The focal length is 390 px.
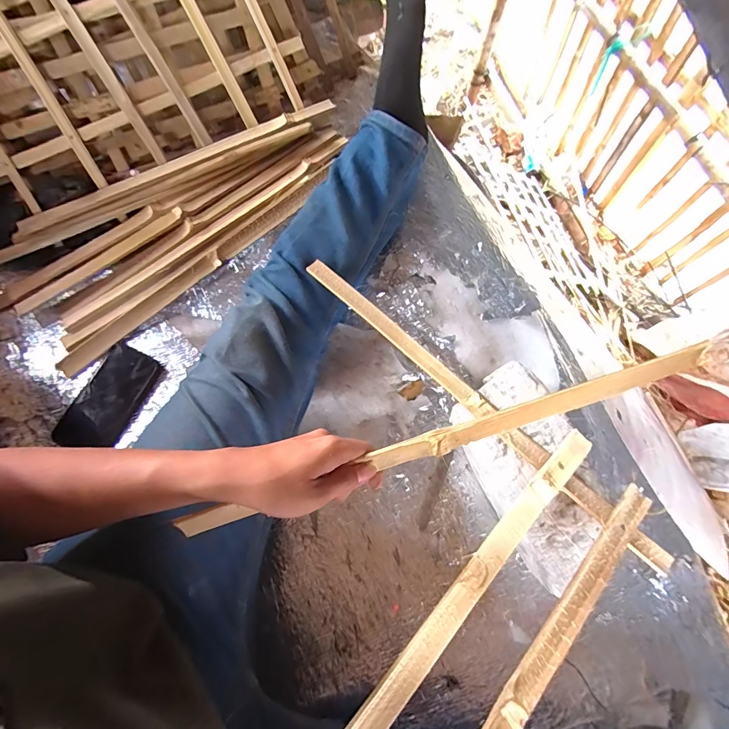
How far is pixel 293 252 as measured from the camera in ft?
1.694

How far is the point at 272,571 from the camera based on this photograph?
49.4cm

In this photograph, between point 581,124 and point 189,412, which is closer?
point 189,412

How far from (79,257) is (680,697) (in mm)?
978

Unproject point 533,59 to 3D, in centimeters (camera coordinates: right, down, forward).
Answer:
(62.3, -112.6, 143.7)

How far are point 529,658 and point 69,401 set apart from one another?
2.134 feet

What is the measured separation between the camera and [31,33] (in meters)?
0.536

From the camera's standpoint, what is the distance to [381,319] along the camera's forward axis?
0.489 metres

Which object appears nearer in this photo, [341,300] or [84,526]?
[84,526]

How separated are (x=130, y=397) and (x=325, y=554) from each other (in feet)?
1.156

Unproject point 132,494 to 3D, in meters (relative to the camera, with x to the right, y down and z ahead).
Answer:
(-0.183, 0.102, 0.307)

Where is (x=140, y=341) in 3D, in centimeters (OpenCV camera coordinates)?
(-33.6, -3.4, 58.6)

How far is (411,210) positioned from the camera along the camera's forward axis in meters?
0.634

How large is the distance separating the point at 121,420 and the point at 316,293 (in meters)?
0.333

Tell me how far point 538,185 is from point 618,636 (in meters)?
1.353

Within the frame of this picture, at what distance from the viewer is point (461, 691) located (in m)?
0.451

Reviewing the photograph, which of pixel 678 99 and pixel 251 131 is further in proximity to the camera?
pixel 678 99

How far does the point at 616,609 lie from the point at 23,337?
2.943 feet

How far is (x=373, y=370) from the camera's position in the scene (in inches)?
22.14

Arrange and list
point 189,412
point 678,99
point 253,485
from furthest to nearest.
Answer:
point 678,99
point 189,412
point 253,485

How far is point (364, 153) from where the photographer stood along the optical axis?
572mm

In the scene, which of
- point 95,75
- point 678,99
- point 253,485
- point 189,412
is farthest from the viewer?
point 678,99

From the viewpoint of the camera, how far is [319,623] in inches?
18.85
